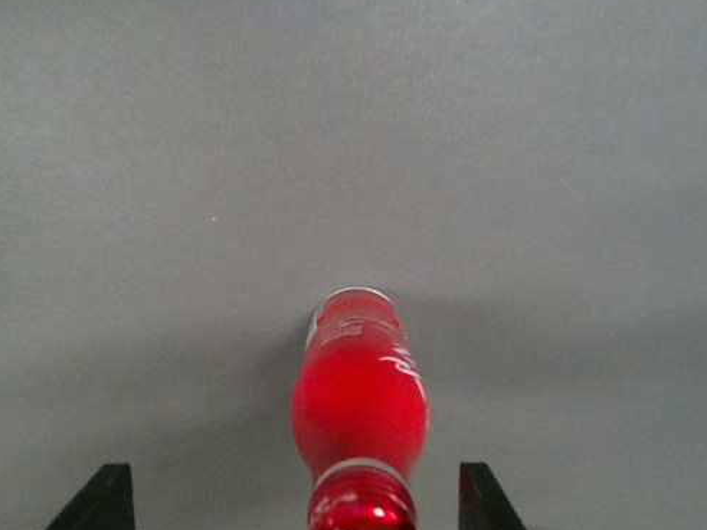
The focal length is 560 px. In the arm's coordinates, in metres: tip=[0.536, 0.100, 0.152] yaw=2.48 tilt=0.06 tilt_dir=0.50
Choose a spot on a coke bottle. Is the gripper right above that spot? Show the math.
Coke bottle: pixel (357, 393)
Where the gripper would land: (295, 439)
Gap right in the image ≈ 0.019 m
Gap up in the image ≈ 0.015 m
Image right, in the arm's axes = (cos(yaw), sin(yaw)) = (cos(2.48), sin(2.48)) = (-0.789, 0.614)
Image up, in the arm's axes = (-sin(yaw), cos(yaw)) = (-0.614, -0.789)
Move = gap right × image right + gap up × image up = 0.019 × (-0.789, 0.614) + 0.015 × (-0.614, -0.789) = (-0.024, 0.000) m
New position = tip + move = (0.536, 0.100) + (-0.024, 0.000) = (0.512, 0.100) m
Distance to move = √((-0.024)² + 0.000²) = 0.024 m
Lined up (within 0.02 m)? 0.024 ≥ 0.02, so no
